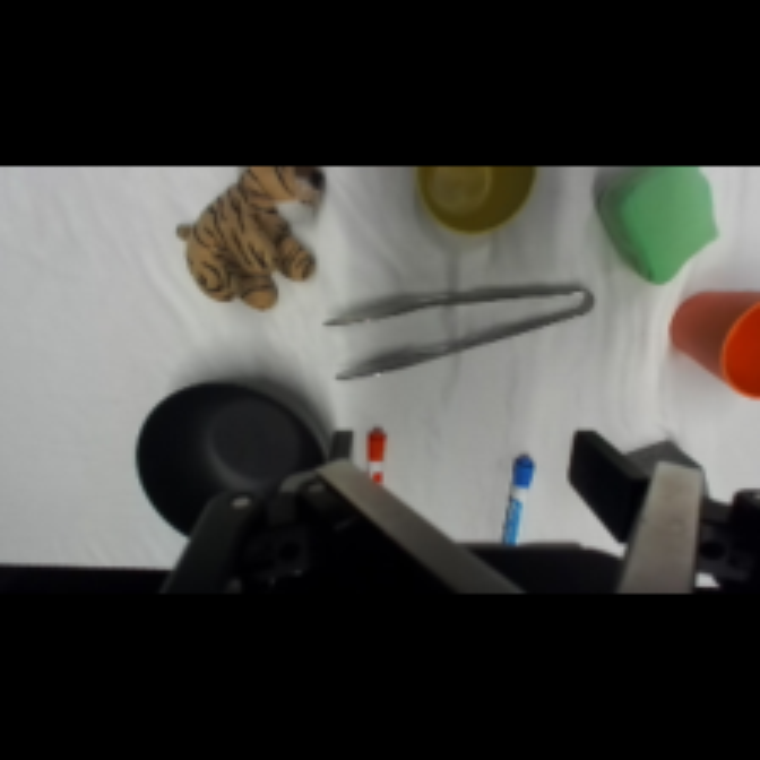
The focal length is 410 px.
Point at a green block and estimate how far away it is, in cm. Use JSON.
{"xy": [656, 222], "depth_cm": 30.4}
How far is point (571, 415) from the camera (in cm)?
40.3
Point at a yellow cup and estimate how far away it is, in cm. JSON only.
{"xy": [473, 191], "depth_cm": 33.9}
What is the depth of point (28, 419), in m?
0.432
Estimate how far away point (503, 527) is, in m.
0.441
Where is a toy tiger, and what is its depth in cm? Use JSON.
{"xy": [249, 235], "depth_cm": 29.6}
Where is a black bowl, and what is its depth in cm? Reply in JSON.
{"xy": [222, 446], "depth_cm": 42.7}
